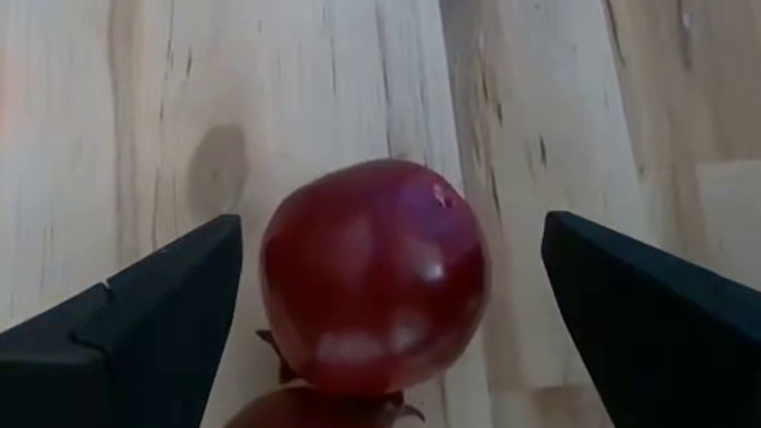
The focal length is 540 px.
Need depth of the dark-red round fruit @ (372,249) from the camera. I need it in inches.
3.8in

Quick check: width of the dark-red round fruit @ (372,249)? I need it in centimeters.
4.4cm

